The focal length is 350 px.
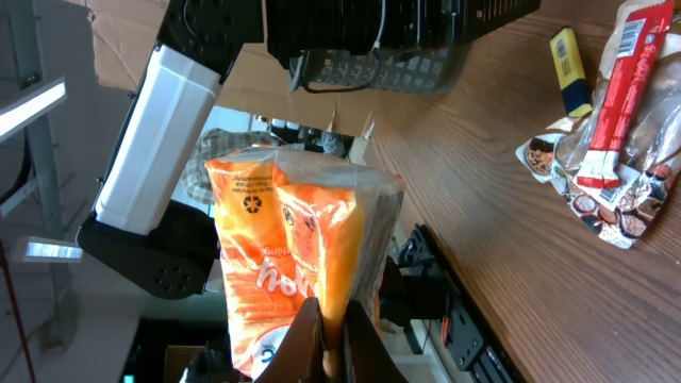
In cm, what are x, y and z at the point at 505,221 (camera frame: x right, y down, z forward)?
(22.0, 4.1, 44.9)

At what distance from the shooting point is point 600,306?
12.70 inches

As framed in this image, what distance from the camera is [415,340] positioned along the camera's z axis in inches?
22.94

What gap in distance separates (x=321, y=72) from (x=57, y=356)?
16.913 ft

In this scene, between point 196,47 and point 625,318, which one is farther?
point 625,318

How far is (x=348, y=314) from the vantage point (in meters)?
0.082

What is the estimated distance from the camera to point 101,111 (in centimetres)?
348.9

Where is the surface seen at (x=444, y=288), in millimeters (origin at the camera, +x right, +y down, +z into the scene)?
(155, 144, 502)

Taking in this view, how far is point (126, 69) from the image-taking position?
2.317 ft

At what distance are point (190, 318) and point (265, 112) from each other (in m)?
4.444

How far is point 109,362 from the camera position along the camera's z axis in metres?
4.104

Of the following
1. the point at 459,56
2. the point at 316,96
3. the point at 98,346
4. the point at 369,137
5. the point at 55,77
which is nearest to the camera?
the point at 459,56

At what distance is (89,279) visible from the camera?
414.6cm

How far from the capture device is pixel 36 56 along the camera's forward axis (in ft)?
10.296

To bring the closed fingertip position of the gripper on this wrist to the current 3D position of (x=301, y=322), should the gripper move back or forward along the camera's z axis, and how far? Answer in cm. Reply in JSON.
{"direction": "back", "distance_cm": 1.8}

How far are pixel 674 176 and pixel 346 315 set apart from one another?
0.334 meters

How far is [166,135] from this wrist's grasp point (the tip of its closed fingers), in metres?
0.252

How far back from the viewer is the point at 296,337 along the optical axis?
0.070 metres

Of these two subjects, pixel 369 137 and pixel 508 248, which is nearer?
pixel 508 248

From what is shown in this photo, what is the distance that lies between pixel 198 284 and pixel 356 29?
0.279m

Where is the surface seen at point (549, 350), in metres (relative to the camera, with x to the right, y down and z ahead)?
(0.226, 0.171, 0.365)

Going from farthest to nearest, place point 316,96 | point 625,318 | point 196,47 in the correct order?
point 316,96 > point 625,318 > point 196,47

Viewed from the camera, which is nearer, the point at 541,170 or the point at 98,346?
the point at 541,170

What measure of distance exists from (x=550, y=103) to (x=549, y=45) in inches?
3.01

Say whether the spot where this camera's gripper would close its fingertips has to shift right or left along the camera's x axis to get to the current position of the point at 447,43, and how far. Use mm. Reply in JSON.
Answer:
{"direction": "right", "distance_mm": 86}

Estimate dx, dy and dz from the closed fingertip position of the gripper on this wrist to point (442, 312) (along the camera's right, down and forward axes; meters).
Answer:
(0.152, 0.142, 0.403)

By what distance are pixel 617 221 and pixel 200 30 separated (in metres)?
0.378
